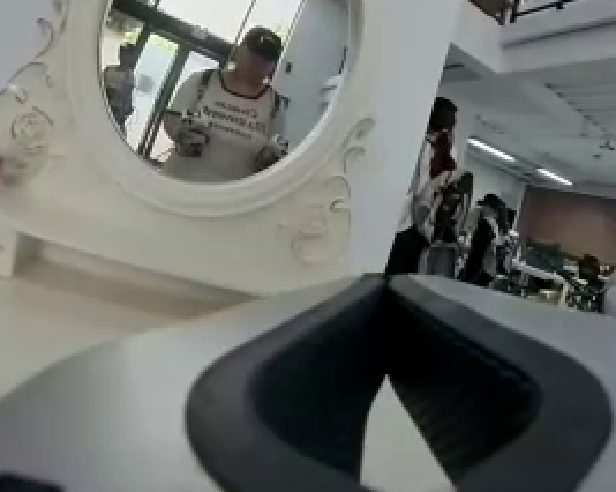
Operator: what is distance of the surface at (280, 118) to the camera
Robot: approximately 62.5 cm
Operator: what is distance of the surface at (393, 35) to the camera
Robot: approximately 63.3 cm
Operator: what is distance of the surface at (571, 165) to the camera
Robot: approximately 477.2 cm
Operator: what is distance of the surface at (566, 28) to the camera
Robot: approximately 197.0 cm
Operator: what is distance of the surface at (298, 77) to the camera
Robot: approximately 61.0 cm
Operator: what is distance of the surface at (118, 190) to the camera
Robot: approximately 56.0 cm
